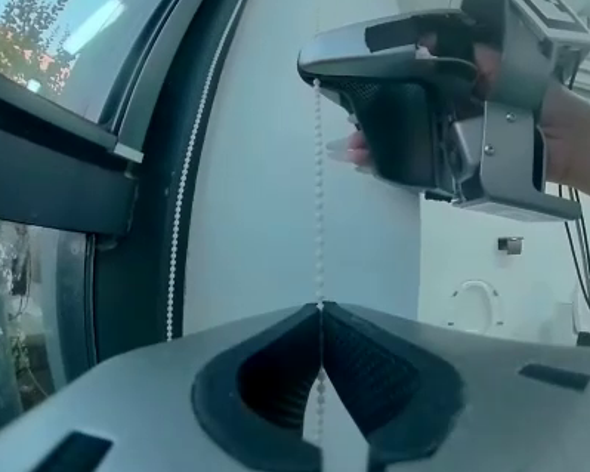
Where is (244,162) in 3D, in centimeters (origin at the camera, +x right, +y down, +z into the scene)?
(-5.2, -7.3, 21.5)

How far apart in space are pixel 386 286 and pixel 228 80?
0.286 m

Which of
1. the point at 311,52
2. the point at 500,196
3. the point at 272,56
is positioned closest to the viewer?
the point at 500,196

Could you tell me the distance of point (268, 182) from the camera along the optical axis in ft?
0.676

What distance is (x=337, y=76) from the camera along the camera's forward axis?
0.343 ft

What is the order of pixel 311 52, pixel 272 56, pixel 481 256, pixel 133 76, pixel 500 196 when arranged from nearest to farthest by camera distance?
pixel 500 196
pixel 311 52
pixel 133 76
pixel 272 56
pixel 481 256

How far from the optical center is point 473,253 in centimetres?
134.9

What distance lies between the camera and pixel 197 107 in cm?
21.2

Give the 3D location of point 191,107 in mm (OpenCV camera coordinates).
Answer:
(-115, -135, 206)

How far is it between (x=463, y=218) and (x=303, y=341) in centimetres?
180.7

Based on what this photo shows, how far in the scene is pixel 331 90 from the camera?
0.404ft

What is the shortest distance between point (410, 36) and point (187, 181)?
0.224 metres

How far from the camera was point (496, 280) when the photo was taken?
1278mm

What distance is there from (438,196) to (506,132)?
64 mm

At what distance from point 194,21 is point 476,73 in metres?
0.350

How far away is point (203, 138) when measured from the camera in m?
0.228

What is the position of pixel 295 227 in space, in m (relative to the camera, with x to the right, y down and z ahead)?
(0.000, -0.008, 0.199)

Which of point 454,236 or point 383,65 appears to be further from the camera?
point 454,236

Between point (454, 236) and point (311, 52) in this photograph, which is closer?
point (311, 52)

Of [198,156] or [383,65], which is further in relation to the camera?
[198,156]

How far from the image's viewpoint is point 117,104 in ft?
0.577

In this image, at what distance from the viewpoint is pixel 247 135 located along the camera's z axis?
8.48 inches

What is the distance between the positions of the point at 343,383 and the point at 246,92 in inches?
10.81
